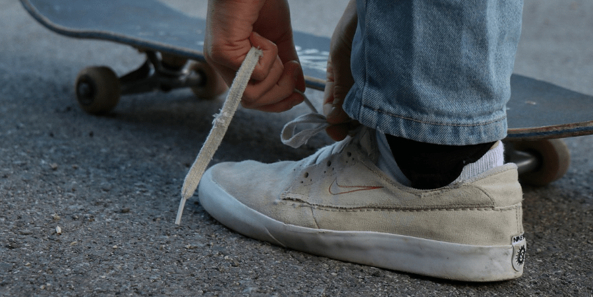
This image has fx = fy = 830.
If you measured the white rubber sole with a tape, what would you get along its longest side? Tell me briefly.
25.8 cm, roughly.
How long does the canvas sneaker near column 375, row 214 measure from end to end? Tell me briefly.
Estimated 26.0 cm.
Give your best guess for how wide the canvas sneaker near column 375, row 214 is. Tell me briefly.
About 10.6 cm, judging by the image.
